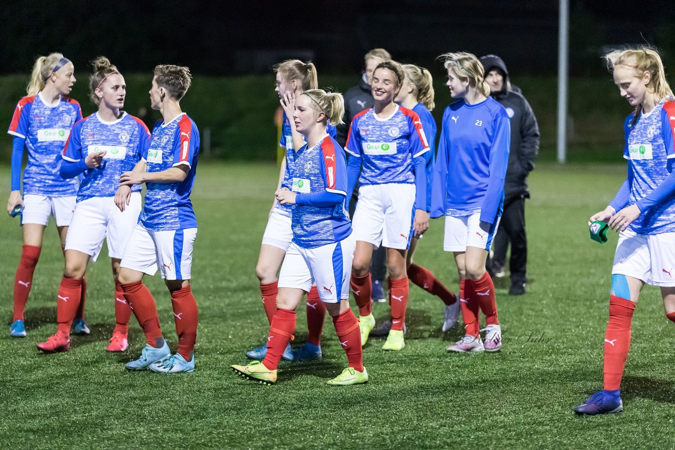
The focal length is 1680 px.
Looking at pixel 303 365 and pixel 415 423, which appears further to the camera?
pixel 303 365

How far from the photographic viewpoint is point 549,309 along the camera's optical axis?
14.4 m

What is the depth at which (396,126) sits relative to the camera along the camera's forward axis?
11359mm

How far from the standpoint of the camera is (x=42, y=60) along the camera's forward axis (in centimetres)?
1238

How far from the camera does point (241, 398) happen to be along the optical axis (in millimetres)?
9297

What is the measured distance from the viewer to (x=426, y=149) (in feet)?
37.4

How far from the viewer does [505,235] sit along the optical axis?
17453 millimetres

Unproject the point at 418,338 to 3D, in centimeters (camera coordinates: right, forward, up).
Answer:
(60, 1249, -84)

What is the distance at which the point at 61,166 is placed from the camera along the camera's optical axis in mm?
11336

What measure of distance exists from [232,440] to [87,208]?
11.9 feet

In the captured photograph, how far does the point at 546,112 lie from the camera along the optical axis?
73.2 metres

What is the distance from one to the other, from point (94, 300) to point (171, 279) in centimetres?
544

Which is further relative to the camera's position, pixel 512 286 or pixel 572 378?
pixel 512 286

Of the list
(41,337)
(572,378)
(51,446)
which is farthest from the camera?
(41,337)

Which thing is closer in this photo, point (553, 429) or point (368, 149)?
point (553, 429)

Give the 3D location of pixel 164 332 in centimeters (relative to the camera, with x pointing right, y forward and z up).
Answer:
(-133, 1298, -83)

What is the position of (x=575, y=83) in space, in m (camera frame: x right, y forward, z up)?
(10.80, 76.56, 6.44)

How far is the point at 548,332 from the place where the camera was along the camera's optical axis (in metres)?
12.7

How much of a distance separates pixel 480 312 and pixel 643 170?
6274mm

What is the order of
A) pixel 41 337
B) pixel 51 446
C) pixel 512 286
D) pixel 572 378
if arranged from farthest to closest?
pixel 512 286, pixel 41 337, pixel 572 378, pixel 51 446

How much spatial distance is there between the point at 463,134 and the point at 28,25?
62.8m

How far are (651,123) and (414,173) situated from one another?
341cm

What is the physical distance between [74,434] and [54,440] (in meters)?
0.17
